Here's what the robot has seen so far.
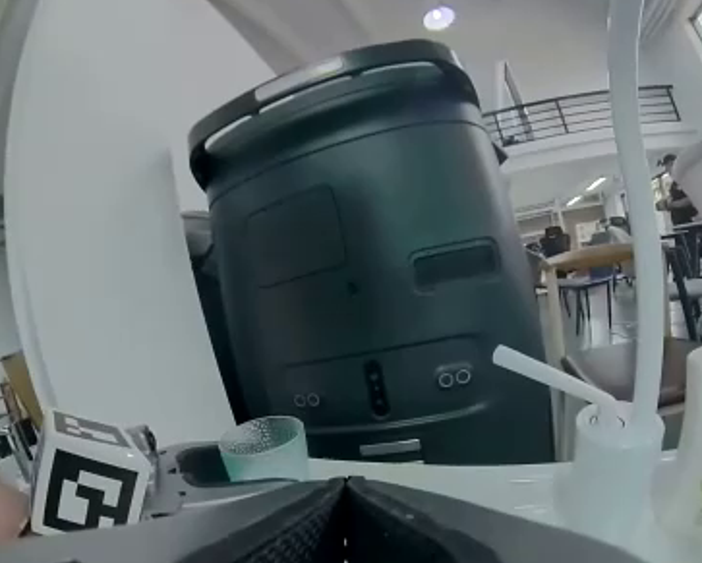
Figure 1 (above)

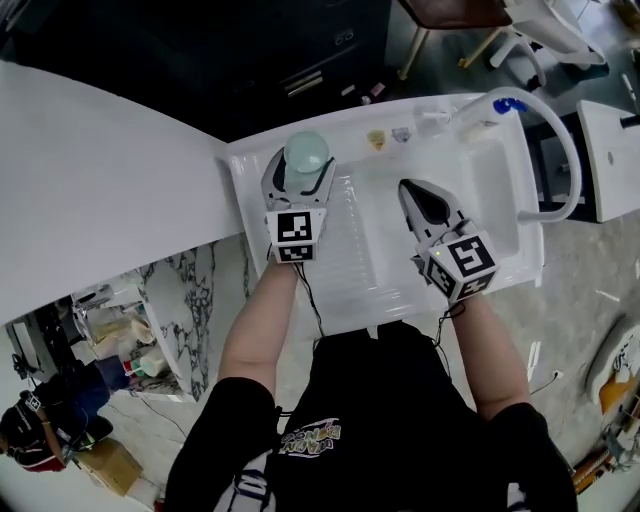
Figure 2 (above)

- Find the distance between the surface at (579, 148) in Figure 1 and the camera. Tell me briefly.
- Maybe 169.4 in.
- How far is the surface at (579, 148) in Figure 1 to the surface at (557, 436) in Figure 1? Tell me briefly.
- 234.8 in
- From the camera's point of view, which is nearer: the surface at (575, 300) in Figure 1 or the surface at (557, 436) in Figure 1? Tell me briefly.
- The surface at (557, 436) in Figure 1 is closest.
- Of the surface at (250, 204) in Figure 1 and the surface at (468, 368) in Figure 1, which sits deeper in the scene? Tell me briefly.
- It would be the surface at (250, 204) in Figure 1.
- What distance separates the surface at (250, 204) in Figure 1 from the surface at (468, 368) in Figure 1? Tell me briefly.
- Around 16.5 in, point to point.
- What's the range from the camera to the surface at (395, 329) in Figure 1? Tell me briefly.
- The depth is 15.9 in.
